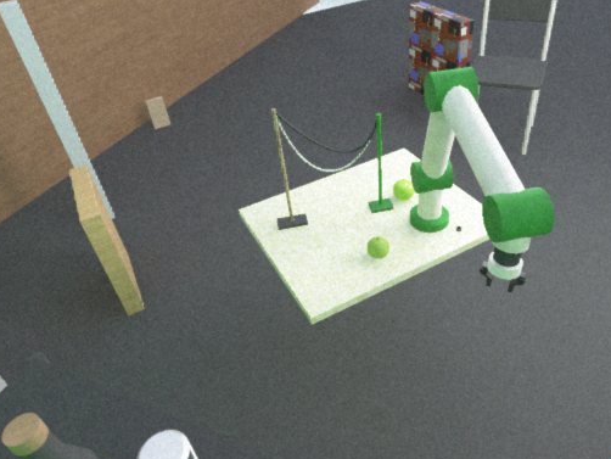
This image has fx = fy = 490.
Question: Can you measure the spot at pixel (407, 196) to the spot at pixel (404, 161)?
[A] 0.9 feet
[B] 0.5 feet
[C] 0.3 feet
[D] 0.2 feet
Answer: A

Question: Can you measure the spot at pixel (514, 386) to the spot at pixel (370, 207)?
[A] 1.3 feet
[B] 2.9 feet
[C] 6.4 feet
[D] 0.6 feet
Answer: B

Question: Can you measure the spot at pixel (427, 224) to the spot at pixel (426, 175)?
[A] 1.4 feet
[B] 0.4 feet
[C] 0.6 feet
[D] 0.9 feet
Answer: C

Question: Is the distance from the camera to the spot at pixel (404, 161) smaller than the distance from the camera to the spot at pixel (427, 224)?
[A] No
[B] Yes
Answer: A

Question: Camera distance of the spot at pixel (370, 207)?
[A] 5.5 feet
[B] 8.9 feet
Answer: A

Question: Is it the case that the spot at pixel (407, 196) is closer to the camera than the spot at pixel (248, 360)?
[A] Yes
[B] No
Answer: A

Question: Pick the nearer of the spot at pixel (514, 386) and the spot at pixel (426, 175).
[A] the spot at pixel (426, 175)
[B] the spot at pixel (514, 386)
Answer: A

